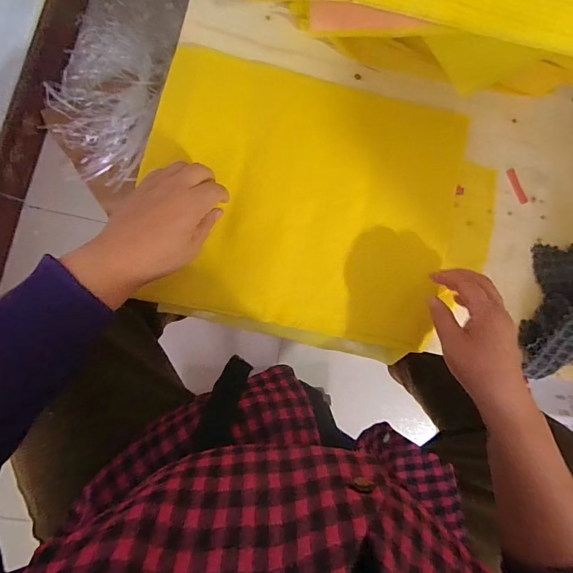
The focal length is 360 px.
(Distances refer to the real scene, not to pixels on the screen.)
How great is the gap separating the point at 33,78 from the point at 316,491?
851 millimetres

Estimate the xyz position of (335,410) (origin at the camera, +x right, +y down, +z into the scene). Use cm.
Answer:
(10.7, 25.4, 81.4)

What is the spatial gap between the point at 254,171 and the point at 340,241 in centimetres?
12.7

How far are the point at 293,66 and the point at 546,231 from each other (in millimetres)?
382

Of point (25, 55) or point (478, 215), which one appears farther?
point (25, 55)

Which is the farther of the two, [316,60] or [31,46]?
[31,46]

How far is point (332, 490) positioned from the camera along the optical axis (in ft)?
0.796

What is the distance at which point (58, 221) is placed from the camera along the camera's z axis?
80.6 centimetres

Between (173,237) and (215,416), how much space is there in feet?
0.588

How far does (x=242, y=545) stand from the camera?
217mm

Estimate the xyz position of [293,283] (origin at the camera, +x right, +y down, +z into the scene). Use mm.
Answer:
(9, -9, 405)

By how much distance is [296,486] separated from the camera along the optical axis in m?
0.250

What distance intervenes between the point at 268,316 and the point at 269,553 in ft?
0.716

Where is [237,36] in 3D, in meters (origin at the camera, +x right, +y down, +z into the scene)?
(-0.059, -0.304, 0.390)

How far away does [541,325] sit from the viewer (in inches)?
17.12

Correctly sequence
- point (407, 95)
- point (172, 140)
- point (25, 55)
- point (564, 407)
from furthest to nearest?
1. point (564, 407)
2. point (25, 55)
3. point (407, 95)
4. point (172, 140)

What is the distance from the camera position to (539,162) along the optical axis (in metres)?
0.439

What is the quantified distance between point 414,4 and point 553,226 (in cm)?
35.5

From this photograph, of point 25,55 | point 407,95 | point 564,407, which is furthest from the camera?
point 564,407

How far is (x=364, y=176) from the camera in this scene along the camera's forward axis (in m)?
0.402

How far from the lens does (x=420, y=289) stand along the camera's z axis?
0.418m

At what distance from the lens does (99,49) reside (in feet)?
2.373

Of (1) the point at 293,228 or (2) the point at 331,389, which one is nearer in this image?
(1) the point at 293,228
